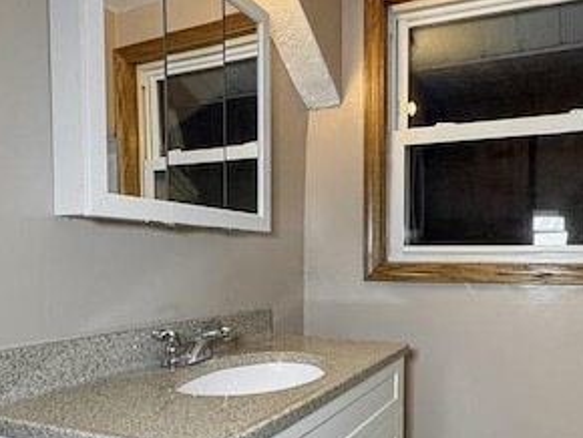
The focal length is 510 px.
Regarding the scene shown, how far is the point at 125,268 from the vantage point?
4.23 feet

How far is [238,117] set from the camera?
5.36 ft

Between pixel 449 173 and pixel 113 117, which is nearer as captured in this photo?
pixel 113 117

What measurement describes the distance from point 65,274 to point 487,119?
1443 mm

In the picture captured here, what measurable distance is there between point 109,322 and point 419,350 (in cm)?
112

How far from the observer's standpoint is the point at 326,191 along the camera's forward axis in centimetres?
203

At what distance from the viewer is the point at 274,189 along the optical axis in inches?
74.5

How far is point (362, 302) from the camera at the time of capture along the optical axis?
76.7 inches

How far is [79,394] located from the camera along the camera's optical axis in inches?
40.9

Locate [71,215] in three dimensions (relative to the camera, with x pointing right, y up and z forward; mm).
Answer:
(-454, -4, 1134)

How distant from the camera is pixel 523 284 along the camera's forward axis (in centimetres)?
165

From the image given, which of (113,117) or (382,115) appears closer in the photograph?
(113,117)

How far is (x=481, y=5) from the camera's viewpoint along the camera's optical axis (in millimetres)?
1900

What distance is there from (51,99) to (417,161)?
128 cm

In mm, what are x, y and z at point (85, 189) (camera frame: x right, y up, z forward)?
(-409, 48, 1097)

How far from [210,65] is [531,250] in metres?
1.19

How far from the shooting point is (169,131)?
1.37m

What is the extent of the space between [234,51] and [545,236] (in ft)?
3.88

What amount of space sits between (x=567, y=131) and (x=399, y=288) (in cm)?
78

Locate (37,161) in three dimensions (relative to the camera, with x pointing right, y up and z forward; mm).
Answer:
(-504, 104, 1110)

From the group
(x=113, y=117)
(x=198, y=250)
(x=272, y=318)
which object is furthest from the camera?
(x=272, y=318)

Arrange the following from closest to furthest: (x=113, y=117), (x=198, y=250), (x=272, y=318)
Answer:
(x=113, y=117) < (x=198, y=250) < (x=272, y=318)

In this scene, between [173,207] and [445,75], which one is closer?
[173,207]
